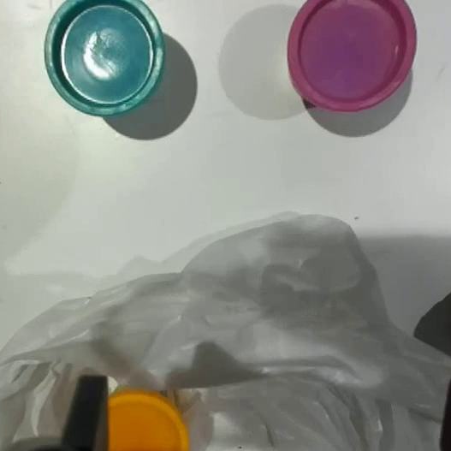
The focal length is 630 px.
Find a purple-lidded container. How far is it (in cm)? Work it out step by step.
Location: (353, 35)
Edges: (287, 56), (413, 56)
Apparent size = 413 - 287 = 126 px
True size ≈ 5.0 cm
Distance from the camera = focal length * true size / apparent size = 630 * 5.0 / 126 = 25.0 cm
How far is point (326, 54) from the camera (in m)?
0.257
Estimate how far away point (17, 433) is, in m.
0.278
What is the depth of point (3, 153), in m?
0.327
